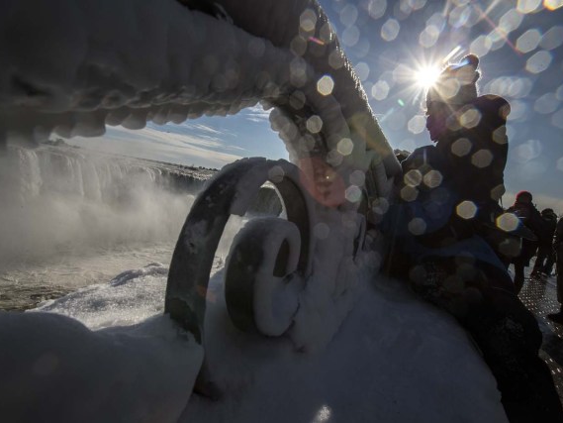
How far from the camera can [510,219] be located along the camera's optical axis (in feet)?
8.75

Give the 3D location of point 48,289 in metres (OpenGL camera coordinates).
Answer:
(-3.61, -1.21, -4.67)

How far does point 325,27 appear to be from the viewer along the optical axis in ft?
4.09

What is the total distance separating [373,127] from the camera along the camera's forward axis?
1.99 metres

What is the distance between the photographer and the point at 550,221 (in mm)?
7641

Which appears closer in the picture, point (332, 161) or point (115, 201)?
point (332, 161)

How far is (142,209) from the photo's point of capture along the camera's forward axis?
12604 mm

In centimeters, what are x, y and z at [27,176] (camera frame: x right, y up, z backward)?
(-823, 112, -977)

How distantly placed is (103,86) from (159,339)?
67 centimetres

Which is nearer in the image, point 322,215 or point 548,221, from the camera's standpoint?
point 322,215

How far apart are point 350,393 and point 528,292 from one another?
704cm

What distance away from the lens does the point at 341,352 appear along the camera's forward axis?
149 cm

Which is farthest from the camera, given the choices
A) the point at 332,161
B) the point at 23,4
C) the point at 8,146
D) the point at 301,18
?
the point at 332,161

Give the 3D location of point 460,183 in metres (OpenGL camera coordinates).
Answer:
(1.60, 0.25, -2.59)

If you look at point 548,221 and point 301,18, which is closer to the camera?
point 301,18

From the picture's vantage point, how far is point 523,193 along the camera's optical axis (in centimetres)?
605

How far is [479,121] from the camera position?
2498mm

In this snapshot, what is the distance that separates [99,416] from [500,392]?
194 cm

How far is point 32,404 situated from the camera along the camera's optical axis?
1.91 ft

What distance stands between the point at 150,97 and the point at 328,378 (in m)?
1.27

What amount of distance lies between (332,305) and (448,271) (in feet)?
3.93

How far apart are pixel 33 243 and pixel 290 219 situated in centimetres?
876

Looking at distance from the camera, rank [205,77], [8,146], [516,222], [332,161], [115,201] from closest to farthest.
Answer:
[8,146]
[205,77]
[332,161]
[516,222]
[115,201]
